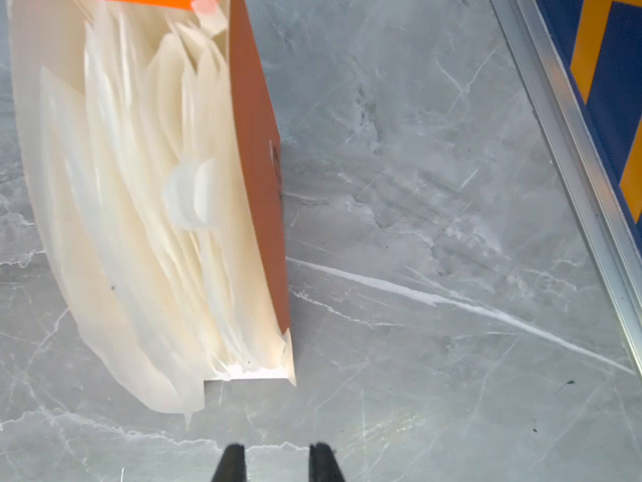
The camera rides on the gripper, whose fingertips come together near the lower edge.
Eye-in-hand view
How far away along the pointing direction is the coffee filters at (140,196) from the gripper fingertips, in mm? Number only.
41
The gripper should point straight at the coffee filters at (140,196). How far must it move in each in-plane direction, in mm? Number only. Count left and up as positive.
(39, 49)
